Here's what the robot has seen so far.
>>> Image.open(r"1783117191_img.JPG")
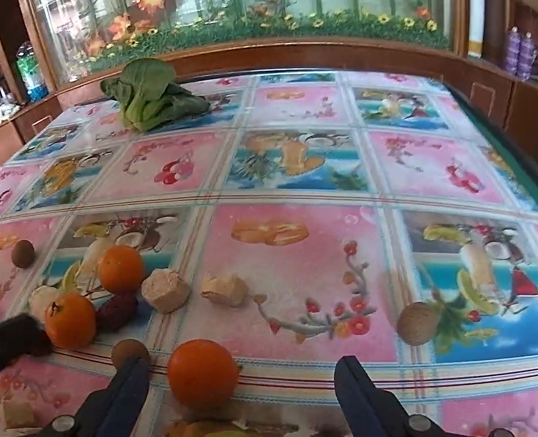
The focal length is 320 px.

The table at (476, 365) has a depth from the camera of one hundred thirty-four millimetres.
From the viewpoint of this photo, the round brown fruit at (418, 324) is one hundred forty-six millimetres away.
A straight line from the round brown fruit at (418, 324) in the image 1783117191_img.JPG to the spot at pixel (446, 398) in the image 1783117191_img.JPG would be forty-four millimetres long.
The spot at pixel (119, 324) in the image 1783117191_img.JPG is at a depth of one hundred sixty-eight millimetres.
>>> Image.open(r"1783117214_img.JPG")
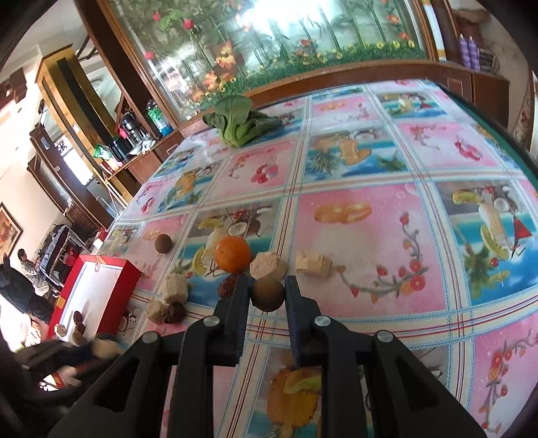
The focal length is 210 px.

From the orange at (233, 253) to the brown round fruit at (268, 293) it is seventy millimetres.
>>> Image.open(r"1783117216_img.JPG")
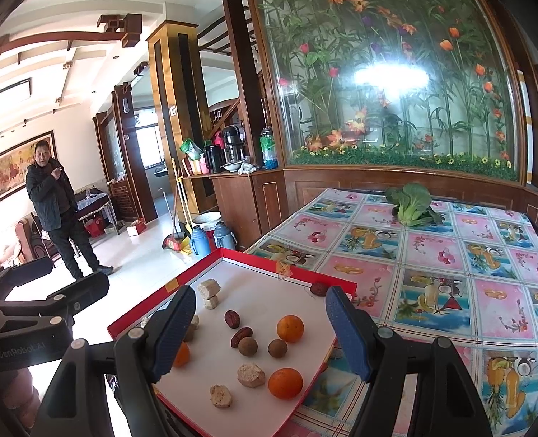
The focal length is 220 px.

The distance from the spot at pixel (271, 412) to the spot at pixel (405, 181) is one thousand three hundred forty-eight millimetres.
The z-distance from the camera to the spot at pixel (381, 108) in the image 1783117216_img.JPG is one thousand one hundred twenty-eight millimetres.
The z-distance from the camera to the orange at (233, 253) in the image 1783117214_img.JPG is one hundred sixty-nine millimetres.
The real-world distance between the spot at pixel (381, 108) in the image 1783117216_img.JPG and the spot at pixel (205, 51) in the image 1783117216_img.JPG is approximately three thousand six hundred eighteen millimetres.
